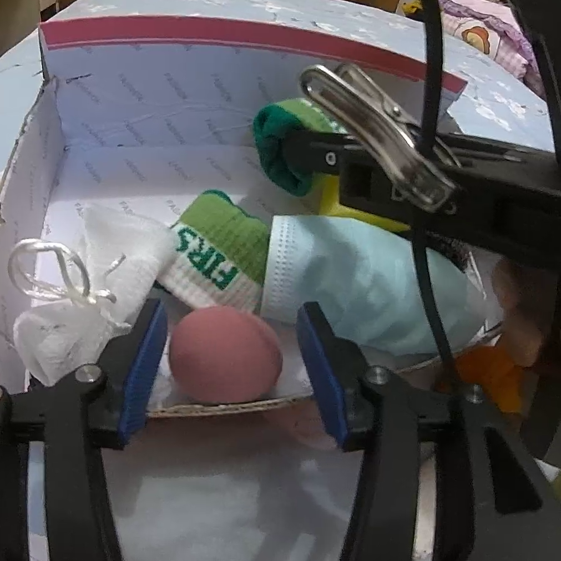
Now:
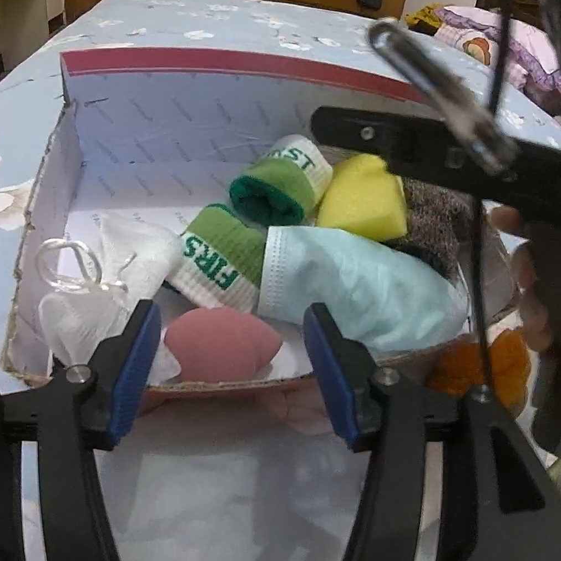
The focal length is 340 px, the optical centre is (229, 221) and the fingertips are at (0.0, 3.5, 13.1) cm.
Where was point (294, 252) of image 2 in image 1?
[303, 246]
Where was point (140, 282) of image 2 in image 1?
[129, 288]
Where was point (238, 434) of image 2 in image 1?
[242, 450]
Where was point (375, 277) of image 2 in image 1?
[392, 274]
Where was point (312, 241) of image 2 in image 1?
[323, 233]
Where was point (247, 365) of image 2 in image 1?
[251, 379]
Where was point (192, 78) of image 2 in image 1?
[186, 50]
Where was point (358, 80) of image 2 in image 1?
[368, 55]
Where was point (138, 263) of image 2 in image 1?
[126, 265]
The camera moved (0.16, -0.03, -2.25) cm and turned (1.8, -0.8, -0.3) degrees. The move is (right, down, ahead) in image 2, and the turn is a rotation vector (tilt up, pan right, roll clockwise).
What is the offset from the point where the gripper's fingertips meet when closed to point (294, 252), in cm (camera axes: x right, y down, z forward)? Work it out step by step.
Match in image 1: (303, 246)
Lens distortion: small
Corrected for the turn = (303, 246) rotated by (-1.8, 0.8, 0.3) degrees = (308, 257)
Parallax in x = 308 − 294 = 14 px
Pixels from centre = 308 − 229 = 79 px
Depth = (focal length × move right − pixels from centre × move ahead) ÷ parallax = (340 × 0.16 − 79 × (-2.25)) ÷ 14 = (54.4 − (-177.75)) ÷ 14 = 232.15 ÷ 14 = 16.6 cm
Right of the camera = (x − centre x) × depth ÷ focal length = (294 − 229) × 16.6 ÷ 340 = 3.2 cm
Down from the camera = (y − centre y) × depth ÷ focal length = (252 − 221) × 16.6 ÷ 340 = 1.5 cm
From the fingertips = (right, down, depth) − fingertips = (3.2, 1.5, 16.6) − (0.0, 3.5, 13.1) = (3.2, -2.0, 3.5) cm
Would the fingertips close on that exact spot? no
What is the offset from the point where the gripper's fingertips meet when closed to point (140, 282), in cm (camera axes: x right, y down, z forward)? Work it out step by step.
Match in image 1: (129, 288)
Lens distortion: too large to triangulate
Depth ≈ 13.1 cm
Right of the camera = (x − centre x) × depth ÷ focal length = (140 − 229) × 13.1 ÷ 340 = -3.4 cm
Down from the camera = (y − centre y) × depth ÷ focal length = (282 − 221) × 13.1 ÷ 340 = 2.4 cm
From the fingertips = (right, down, depth) − fingertips = (-3.4, 2.4, 13.1) − (0.0, 3.5, 13.1) = (-3.4, -1.1, 0.0) cm
Would the fingertips close on that exact spot? maybe
